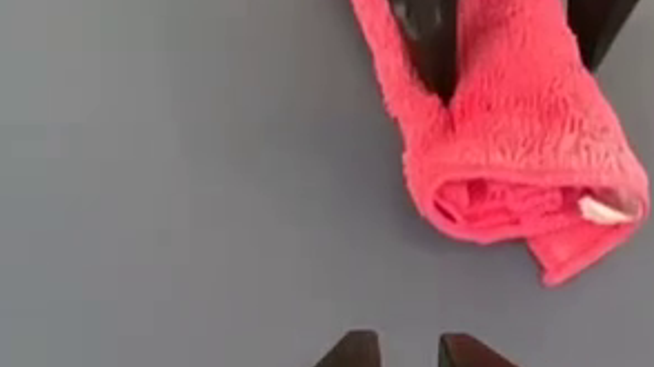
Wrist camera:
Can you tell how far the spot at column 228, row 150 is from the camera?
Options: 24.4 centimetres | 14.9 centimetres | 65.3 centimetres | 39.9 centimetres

24.4 centimetres

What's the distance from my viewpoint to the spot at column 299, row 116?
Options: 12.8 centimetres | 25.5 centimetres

25.5 centimetres

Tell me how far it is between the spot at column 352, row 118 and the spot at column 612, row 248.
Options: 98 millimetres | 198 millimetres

98 millimetres

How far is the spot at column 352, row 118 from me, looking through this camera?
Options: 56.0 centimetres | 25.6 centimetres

25.6 centimetres

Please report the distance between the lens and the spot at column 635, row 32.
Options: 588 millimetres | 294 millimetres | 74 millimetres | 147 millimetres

294 millimetres

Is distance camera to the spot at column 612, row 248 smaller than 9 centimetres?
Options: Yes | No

No

